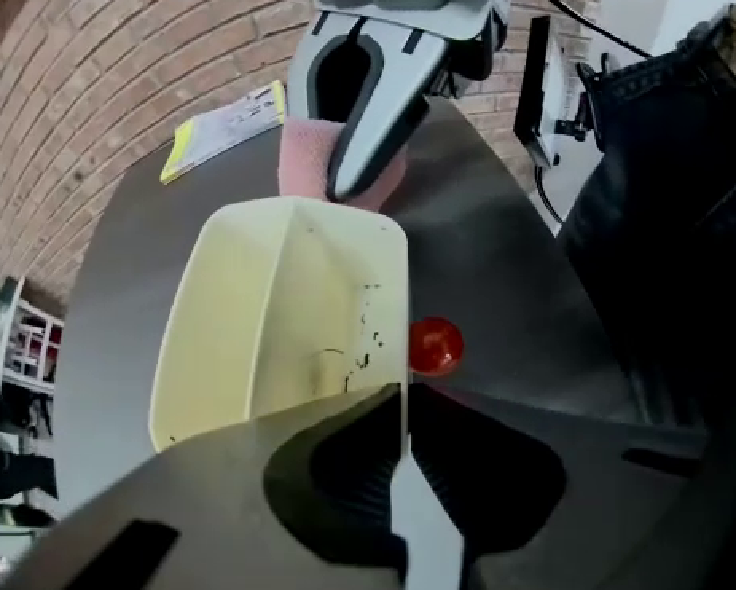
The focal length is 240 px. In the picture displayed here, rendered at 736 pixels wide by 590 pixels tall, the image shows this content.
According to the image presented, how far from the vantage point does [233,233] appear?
0.426ft

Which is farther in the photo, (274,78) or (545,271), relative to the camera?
(274,78)

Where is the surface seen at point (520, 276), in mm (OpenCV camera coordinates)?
(126, -13, 176)

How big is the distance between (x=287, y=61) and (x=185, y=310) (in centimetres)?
55.6

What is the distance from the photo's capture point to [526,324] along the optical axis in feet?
0.53

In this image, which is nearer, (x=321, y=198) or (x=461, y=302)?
(x=321, y=198)

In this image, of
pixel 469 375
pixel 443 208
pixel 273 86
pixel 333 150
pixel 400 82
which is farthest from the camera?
pixel 273 86

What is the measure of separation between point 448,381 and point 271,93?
1.888ft

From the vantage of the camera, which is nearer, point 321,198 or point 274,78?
point 321,198

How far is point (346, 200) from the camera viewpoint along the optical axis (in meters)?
0.13

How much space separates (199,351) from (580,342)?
0.26 metres

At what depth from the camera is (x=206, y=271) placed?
0.422ft

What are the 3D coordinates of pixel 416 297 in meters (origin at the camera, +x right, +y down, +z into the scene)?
(0.039, 0.002, 0.190)

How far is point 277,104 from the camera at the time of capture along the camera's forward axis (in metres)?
0.35

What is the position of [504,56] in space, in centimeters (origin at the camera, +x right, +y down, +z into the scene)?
(31.8, -58.1, 36.1)

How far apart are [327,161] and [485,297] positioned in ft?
0.49

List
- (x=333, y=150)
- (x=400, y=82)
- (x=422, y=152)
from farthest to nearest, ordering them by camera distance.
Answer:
(x=422, y=152)
(x=333, y=150)
(x=400, y=82)

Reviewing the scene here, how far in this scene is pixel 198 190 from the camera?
31.9 cm

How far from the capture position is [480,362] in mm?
162

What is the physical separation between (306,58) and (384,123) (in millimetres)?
67

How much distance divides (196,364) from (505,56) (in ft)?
2.58

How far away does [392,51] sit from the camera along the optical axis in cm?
7.9

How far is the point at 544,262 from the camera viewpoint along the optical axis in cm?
17.5
